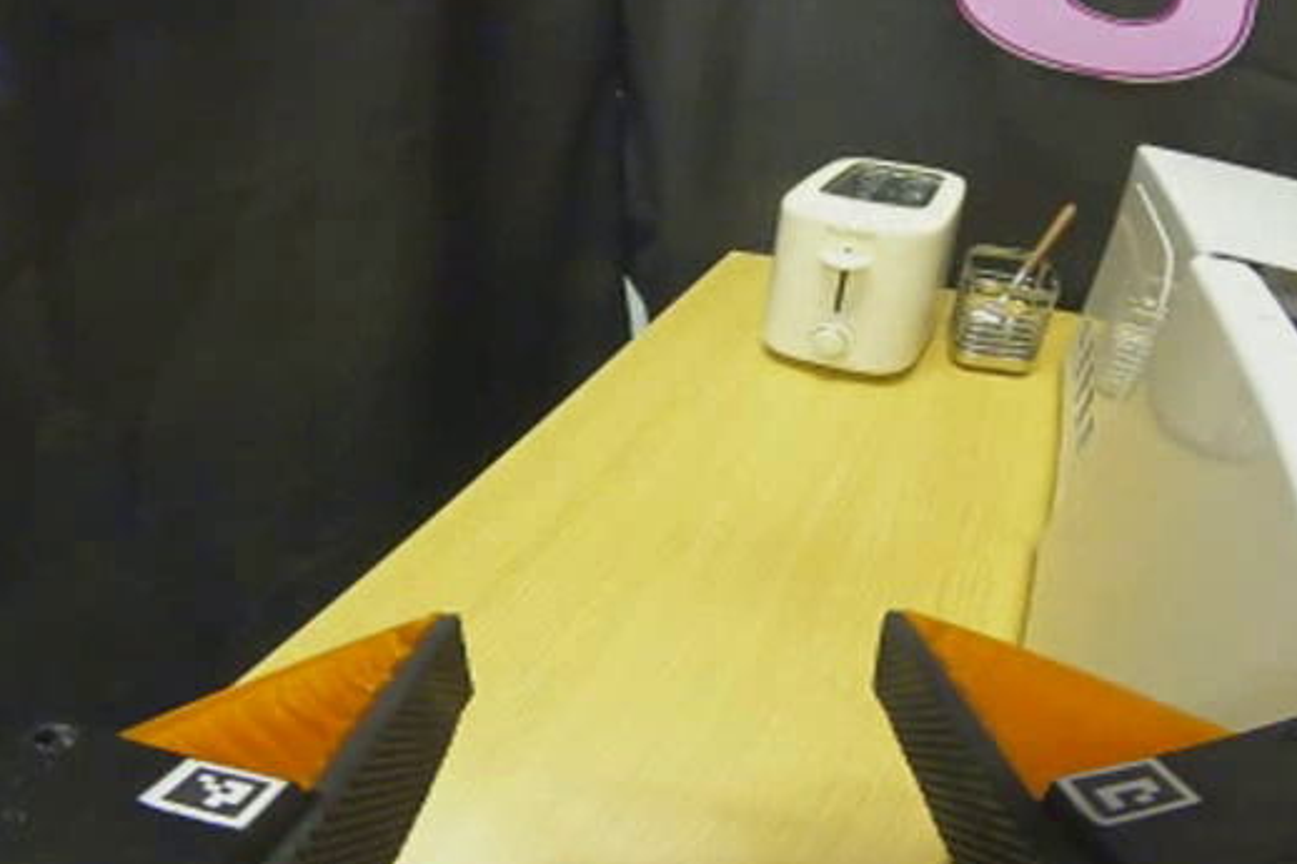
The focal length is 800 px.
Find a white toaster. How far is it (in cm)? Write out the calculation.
Pixel: (870, 211)
Edge pixels: (777, 247), (944, 281)
Size in the image = √((944 - 777)² + (281 - 247)²) = 170 px
Real size ≈ 12.7 cm
Distance from the camera = focal length · real size / size in the image = 800 · 12.7 / 170 = 59.8 cm
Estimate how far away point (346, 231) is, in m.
0.516
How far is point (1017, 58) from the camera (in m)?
0.629
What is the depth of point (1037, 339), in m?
0.618
